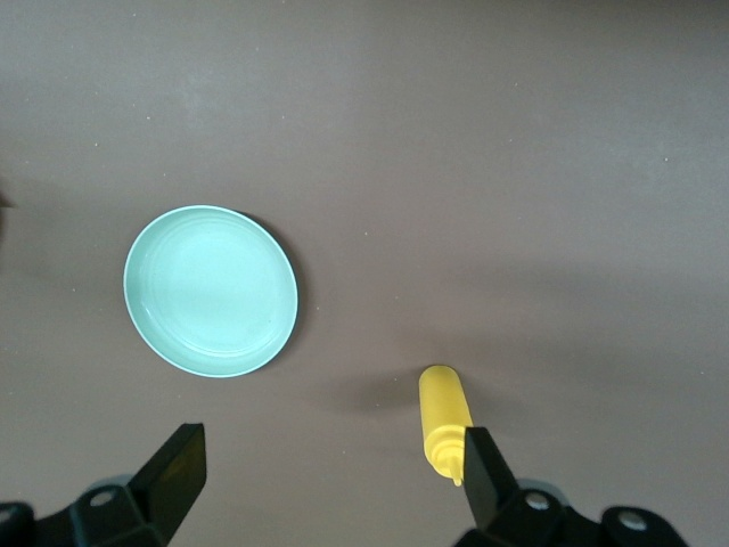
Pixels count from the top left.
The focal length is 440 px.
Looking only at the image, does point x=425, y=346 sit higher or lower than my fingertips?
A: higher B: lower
A: higher
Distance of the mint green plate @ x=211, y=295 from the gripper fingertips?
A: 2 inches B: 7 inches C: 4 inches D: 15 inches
D: 15 inches
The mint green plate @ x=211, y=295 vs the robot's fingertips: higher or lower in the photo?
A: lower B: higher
B: higher
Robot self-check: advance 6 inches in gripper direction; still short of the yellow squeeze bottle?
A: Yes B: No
A: Yes
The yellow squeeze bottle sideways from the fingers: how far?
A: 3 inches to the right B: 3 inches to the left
A: 3 inches to the right
